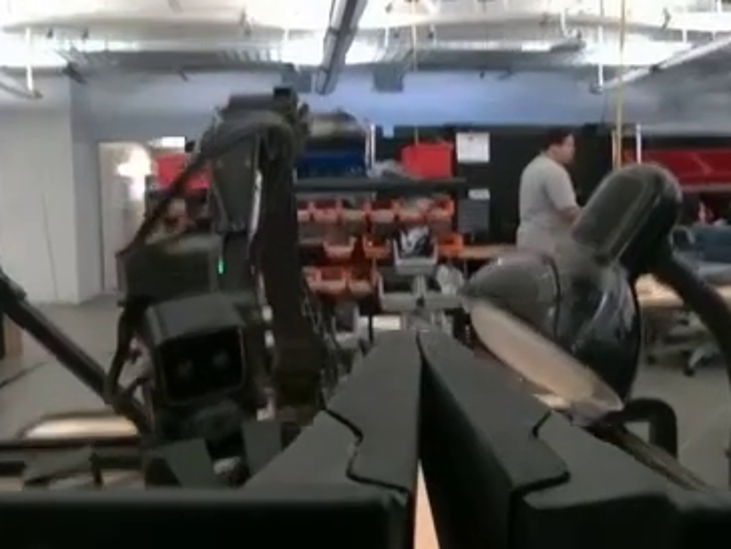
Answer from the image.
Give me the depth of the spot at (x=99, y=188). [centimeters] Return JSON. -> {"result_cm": 467.3}
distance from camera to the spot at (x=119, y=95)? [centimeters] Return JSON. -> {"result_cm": 467.9}
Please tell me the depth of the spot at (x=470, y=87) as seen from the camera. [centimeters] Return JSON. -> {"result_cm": 486.8}
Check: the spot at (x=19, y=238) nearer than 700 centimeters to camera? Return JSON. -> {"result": true}
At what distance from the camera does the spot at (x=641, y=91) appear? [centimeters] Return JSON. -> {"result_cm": 489.0}
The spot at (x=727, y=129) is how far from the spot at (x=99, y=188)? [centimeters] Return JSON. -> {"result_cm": 471.7}
